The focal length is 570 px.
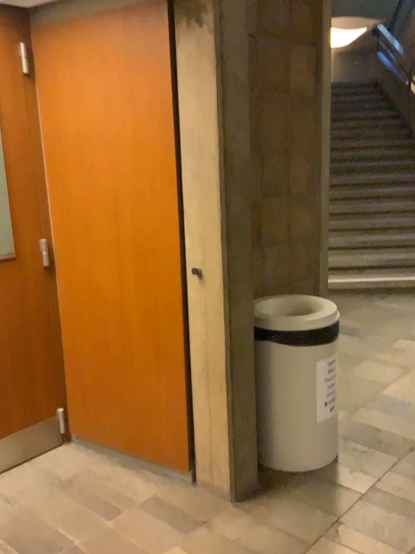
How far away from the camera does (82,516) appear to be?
2.37 metres

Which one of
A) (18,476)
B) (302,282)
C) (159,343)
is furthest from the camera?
(302,282)

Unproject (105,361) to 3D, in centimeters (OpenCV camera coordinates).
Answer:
(-48, 40, 271)

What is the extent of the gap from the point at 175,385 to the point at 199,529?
583 mm

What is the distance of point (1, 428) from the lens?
271 centimetres

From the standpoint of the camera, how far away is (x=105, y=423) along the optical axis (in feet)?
9.15

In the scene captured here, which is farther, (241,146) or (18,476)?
(18,476)

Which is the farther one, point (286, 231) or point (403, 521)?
point (286, 231)

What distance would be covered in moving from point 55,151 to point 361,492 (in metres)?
2.05

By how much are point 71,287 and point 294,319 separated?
1.07 m

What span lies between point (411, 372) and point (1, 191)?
107 inches

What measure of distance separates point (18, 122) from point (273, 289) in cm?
155

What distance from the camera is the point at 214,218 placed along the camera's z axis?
86.1 inches

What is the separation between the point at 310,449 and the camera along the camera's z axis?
8.67ft

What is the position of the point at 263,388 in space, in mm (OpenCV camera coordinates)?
(245, 493, 2526)

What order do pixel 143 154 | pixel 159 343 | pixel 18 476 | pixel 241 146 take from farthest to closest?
pixel 18 476 > pixel 159 343 > pixel 143 154 > pixel 241 146

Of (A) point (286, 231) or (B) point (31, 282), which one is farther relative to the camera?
(A) point (286, 231)

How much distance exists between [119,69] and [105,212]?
61cm

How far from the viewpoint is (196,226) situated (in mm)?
2271

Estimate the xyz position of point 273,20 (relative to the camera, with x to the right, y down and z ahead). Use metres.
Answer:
(0.32, -1.24, 2.76)

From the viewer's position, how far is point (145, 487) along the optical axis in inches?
100

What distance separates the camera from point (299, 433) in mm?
2604

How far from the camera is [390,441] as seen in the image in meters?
2.86
